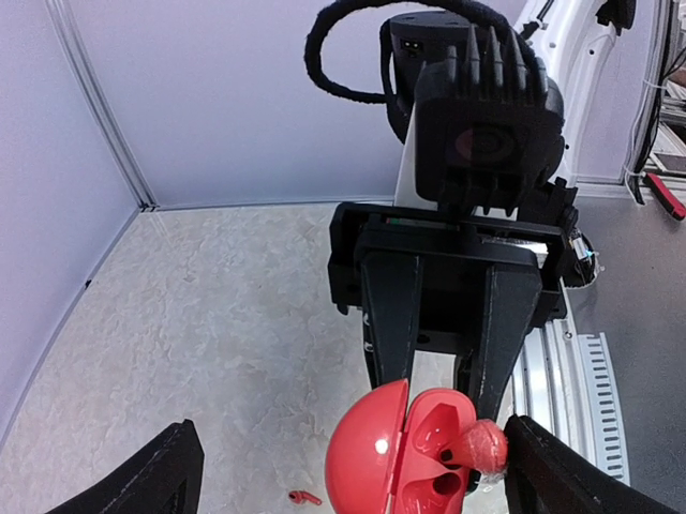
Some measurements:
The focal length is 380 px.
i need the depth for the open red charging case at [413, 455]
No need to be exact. Roughly 4 inches.
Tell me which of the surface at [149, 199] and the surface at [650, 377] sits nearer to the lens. The surface at [650, 377].
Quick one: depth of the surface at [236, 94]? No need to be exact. Roughly 24 inches.
